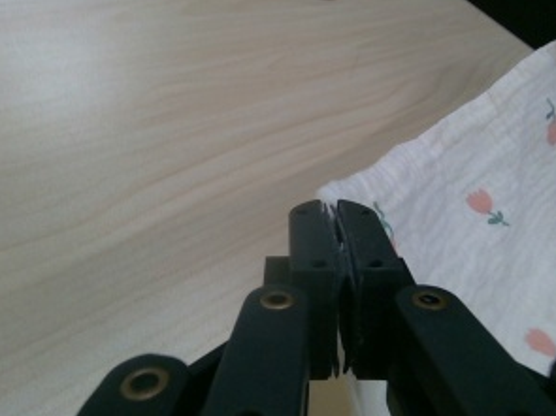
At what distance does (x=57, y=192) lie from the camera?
0.167m

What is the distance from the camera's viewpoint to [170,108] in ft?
0.718

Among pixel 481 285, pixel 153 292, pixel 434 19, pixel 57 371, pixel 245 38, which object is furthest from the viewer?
pixel 434 19

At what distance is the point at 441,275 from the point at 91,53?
22.0cm

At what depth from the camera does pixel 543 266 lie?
0.766ft

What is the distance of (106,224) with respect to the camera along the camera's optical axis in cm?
16.6

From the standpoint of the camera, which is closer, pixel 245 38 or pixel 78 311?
pixel 78 311

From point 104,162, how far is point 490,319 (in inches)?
7.77

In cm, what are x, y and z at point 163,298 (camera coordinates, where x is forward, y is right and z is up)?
(15.4, -4.3, -3.4)

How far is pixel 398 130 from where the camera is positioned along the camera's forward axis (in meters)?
0.277

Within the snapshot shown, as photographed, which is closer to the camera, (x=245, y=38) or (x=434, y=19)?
(x=245, y=38)

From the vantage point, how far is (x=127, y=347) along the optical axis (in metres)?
0.140

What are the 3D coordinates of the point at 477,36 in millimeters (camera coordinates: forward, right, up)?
(450, 224, 193)

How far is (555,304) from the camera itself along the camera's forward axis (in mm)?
219

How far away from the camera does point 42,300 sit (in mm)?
141

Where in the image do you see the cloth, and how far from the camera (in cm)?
(494,228), 23.2 cm

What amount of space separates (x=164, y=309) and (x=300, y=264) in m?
0.088

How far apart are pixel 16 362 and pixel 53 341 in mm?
11
